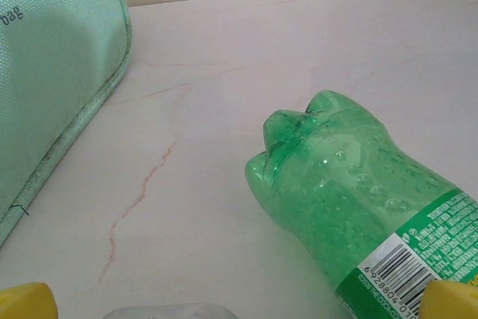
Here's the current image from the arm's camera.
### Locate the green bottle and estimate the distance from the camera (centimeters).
(x=369, y=212), 12.0 centimetres

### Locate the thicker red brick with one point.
I don't see any thicker red brick in this image.

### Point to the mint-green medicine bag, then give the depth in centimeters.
(x=17, y=101), 19.3 centimetres

